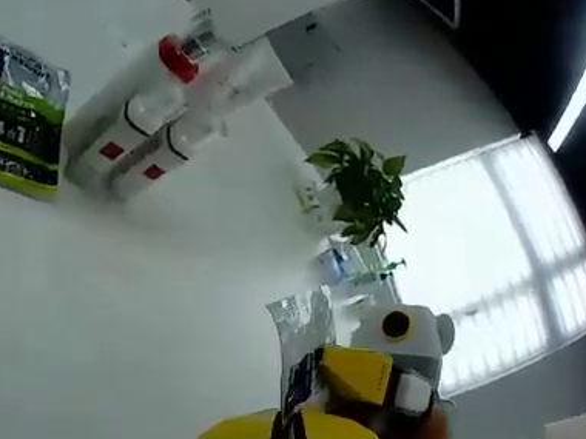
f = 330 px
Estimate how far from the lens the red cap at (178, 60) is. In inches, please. 8.0
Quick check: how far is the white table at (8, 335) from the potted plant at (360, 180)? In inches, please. 38.8
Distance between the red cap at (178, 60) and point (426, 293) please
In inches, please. 91.9
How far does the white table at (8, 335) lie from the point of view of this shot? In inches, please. 5.0
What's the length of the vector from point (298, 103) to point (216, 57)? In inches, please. 111.8
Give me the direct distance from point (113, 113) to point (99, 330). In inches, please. 6.3
